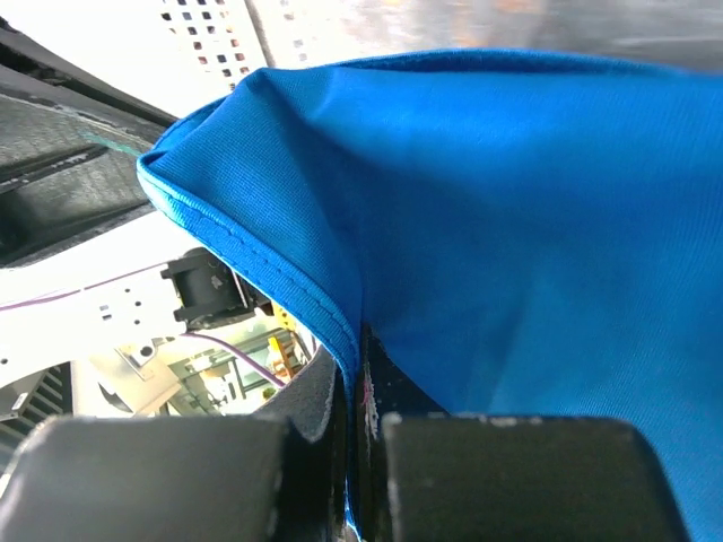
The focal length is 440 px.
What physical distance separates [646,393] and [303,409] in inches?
2.36

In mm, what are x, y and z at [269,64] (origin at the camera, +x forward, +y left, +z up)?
(341, 70, 161)

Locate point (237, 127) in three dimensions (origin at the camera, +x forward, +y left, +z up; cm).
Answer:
(9.1, 2.5, 3.0)

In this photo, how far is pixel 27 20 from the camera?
0.913ft

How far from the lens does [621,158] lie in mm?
71

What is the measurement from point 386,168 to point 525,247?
0.119ft

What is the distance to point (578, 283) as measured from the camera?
0.264 ft

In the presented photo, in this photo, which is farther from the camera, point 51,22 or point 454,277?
point 51,22

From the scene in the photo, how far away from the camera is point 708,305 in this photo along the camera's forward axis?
0.064 meters

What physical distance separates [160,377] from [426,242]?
1141 millimetres

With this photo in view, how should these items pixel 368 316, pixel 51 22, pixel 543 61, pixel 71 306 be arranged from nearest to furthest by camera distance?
pixel 543 61, pixel 368 316, pixel 51 22, pixel 71 306

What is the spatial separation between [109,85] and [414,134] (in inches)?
4.49

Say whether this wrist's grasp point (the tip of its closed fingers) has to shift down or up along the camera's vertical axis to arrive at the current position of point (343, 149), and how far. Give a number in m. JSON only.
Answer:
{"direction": "up", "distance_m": 0.049}

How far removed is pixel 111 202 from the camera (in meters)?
0.143

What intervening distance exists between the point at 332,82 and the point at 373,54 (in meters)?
0.080

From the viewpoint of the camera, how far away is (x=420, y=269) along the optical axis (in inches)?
4.28

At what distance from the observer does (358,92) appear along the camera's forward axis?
0.100 metres

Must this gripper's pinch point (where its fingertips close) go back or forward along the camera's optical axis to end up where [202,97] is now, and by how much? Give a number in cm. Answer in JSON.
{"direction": "forward", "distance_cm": 15.4}

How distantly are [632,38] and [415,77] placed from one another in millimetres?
42

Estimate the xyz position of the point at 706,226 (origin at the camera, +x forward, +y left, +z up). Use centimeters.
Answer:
(6.3, -5.0, 0.7)

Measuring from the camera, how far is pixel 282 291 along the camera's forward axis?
9.2 cm

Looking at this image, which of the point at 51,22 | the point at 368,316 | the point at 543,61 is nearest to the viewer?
the point at 543,61

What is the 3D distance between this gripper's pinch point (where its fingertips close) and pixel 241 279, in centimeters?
37.3

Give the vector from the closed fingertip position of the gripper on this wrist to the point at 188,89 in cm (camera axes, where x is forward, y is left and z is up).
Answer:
(15.0, 11.5, 14.5)

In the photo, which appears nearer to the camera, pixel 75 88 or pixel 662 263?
pixel 662 263

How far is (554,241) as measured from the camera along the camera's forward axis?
82 mm
